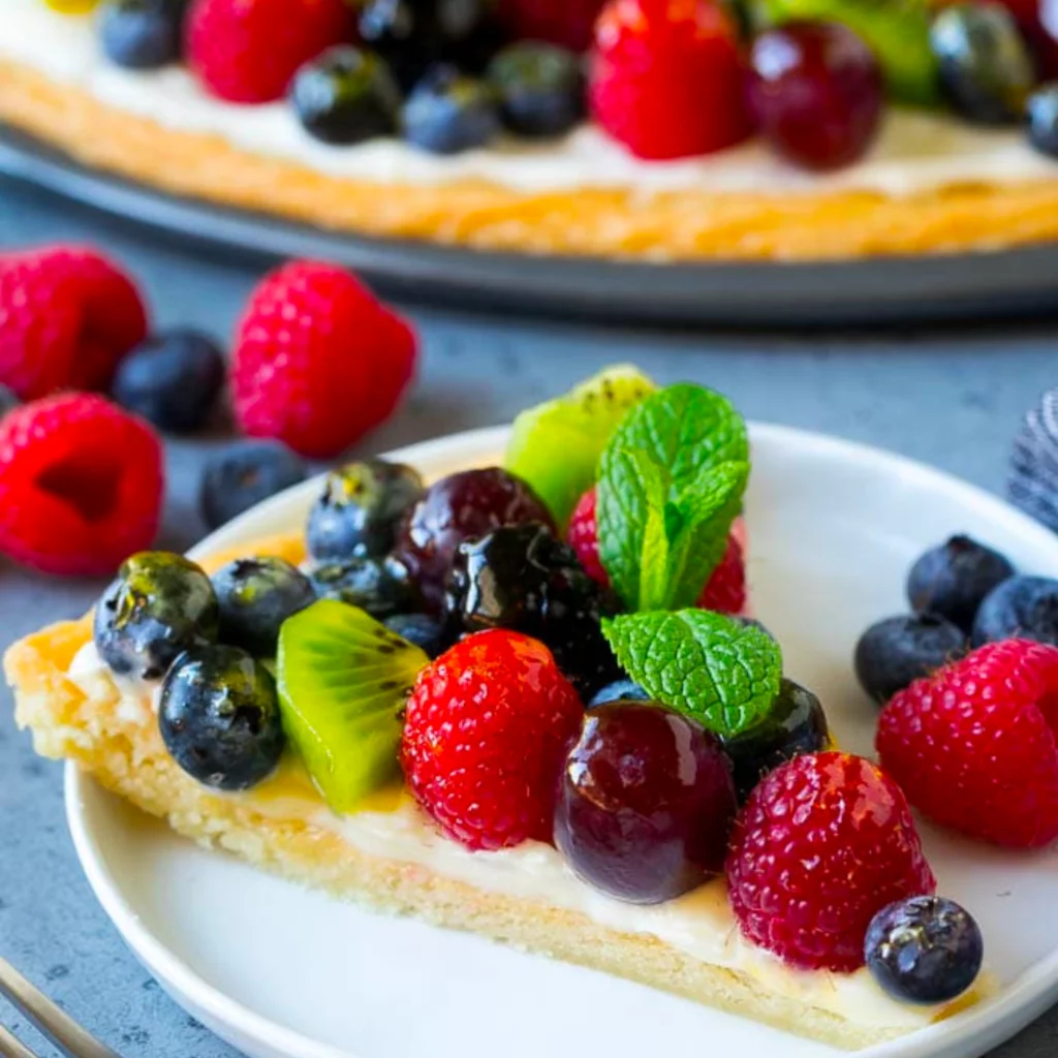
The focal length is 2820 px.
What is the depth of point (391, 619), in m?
0.355
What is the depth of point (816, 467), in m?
0.400
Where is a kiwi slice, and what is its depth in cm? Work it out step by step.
Pixel: (344, 696)
Edge pixels: (336, 601), (352, 808)
Span in the image = √((352 − 336)² + (808 − 601)²) = 208 px
True span ≈ 2.5 cm
Distance from the camera = focal length × true span / span in the image = 2820 × 2.5 / 208 = 33.9 cm
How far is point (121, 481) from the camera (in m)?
0.418
